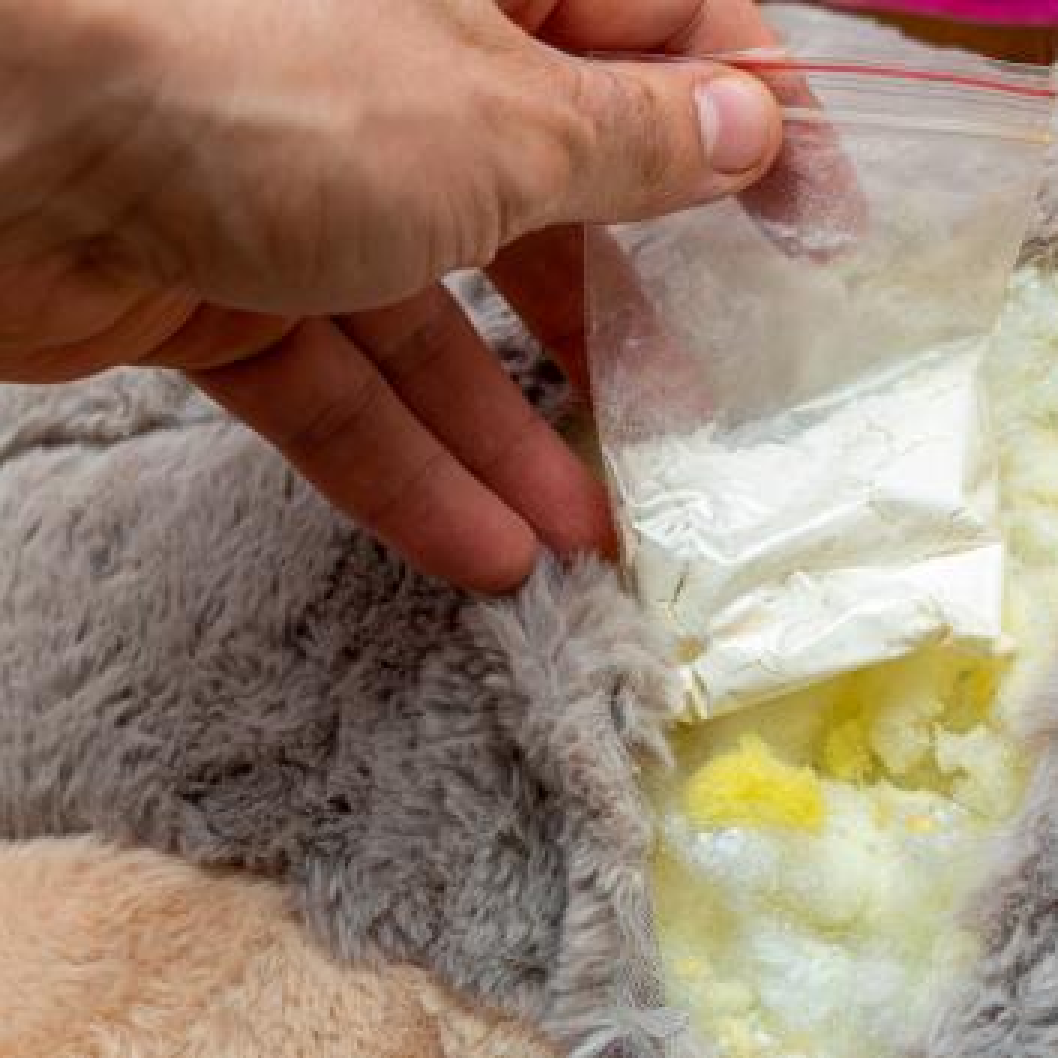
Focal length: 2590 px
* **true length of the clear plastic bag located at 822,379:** 0.11 metres
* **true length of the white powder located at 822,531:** 0.06 metres
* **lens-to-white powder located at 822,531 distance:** 0.40 metres
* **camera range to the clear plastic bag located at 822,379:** 0.42 metres
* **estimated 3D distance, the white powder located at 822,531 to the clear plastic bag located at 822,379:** 0.03 metres
